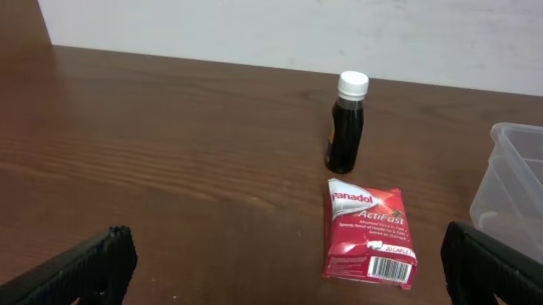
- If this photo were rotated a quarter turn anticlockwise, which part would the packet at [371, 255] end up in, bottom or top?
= top
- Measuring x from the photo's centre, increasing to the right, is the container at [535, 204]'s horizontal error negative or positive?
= positive
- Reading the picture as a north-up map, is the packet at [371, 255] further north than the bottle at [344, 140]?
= no
